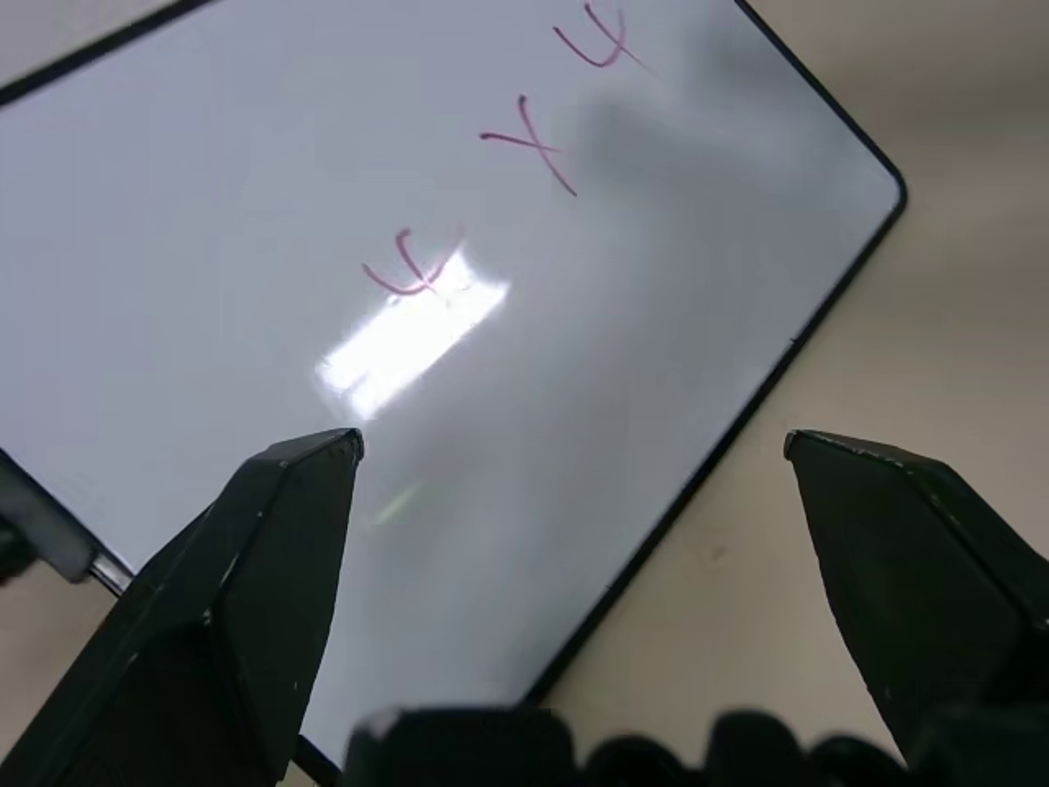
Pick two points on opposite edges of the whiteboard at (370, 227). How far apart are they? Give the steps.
Real size ≈ 19.0 cm
Endpoints: (162, 29), (665, 509)
Size in pixels = √((665 − 162)² + (509 − 29)²) = 695 px
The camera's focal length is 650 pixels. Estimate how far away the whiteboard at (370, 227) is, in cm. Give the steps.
Distance = focal length × real size ÷ size in pixels = 650 × 19.0 ÷ 695 = 17.8 cm
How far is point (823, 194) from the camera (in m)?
0.234
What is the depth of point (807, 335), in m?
0.215
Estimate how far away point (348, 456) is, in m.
0.100
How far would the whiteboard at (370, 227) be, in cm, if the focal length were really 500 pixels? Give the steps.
Distance = focal length × real size ÷ size in pixels = 500 × 19.0 ÷ 695 = 13.7 cm
